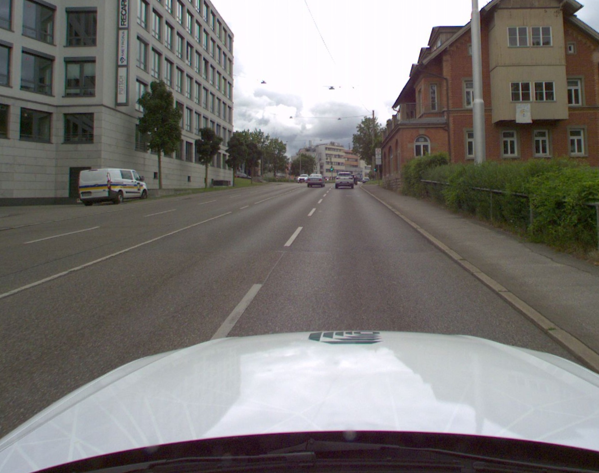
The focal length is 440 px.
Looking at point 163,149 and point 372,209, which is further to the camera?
point 163,149

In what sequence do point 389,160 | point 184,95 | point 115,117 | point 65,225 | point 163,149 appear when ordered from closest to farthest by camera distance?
1. point 65,225
2. point 115,117
3. point 163,149
4. point 389,160
5. point 184,95

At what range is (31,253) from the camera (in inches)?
357

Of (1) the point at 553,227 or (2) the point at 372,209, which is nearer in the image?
(1) the point at 553,227

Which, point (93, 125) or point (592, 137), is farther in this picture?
point (93, 125)

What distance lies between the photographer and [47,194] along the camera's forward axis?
29818 millimetres

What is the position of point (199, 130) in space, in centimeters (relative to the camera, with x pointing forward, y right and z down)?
(4326, -979, -1045)

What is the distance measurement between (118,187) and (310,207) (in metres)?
12.5

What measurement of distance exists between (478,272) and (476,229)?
4.65m

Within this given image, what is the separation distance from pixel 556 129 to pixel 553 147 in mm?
1242

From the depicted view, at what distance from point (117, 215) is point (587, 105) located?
28.1 meters

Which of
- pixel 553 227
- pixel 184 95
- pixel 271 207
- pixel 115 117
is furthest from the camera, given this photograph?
pixel 184 95

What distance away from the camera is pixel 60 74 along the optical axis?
96.4 feet

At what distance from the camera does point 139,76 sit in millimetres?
34146

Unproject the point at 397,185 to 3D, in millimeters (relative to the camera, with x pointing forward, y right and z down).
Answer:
(30067, 6965, -3540)

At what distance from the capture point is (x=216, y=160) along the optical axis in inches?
2176

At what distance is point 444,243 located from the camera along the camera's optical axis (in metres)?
8.59

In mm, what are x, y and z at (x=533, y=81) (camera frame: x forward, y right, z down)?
(25065, 14654, -9498)

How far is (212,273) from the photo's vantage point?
6874 mm

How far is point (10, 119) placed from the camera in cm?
2715

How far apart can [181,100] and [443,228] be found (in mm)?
37921

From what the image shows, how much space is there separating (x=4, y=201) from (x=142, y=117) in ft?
33.3

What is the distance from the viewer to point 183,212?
58.1 ft
